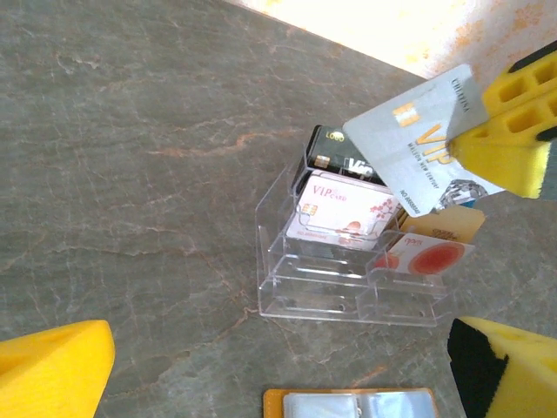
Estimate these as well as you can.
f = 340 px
With the gripper as reference, the silver card at 413,148 sits to the right.
The picture puts the silver card at 413,148 at a depth of 16.3 centimeters.
Aiming the end effector at the silver card at 413,148 requires, in the camera image, a move up.
